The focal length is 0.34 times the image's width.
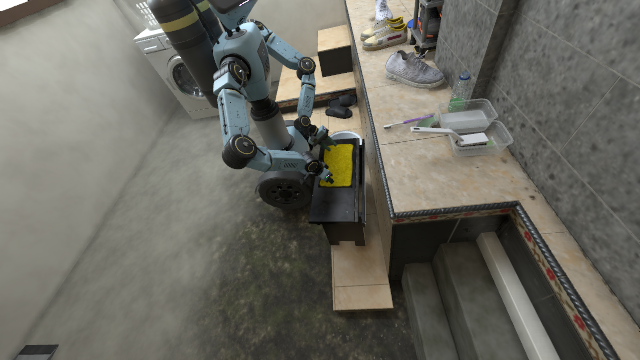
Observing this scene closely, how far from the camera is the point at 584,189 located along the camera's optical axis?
0.53m

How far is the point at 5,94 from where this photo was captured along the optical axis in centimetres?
144.9

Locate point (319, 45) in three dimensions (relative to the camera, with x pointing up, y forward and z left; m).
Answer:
(1.244, 2.181, 0.005)

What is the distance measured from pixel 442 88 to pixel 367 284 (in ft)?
3.22

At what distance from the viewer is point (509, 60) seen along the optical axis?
715mm

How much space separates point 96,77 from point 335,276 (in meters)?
2.52

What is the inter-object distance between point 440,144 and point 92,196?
2.45 meters

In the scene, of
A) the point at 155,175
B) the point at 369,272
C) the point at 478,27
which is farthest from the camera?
the point at 155,175

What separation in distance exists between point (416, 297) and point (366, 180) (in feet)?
2.62

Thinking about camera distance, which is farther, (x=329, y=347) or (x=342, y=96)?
(x=342, y=96)

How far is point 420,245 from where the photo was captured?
88.1 cm

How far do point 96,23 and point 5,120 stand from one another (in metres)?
1.17

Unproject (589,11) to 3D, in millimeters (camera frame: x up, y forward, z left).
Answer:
(337, 472, -540)

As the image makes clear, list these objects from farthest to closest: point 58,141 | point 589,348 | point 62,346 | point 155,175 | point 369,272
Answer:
1. point 155,175
2. point 58,141
3. point 62,346
4. point 369,272
5. point 589,348

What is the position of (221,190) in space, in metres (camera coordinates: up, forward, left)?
(-0.083, 1.863, 0.778)

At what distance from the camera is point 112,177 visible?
2.02 metres

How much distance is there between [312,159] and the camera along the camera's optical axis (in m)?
0.96

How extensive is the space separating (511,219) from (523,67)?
434mm

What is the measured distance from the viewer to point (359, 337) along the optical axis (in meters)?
1.09

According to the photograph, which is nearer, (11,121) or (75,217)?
(11,121)

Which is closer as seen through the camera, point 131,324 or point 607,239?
point 607,239

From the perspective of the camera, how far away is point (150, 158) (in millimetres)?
2337

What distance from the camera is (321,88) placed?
2166 mm
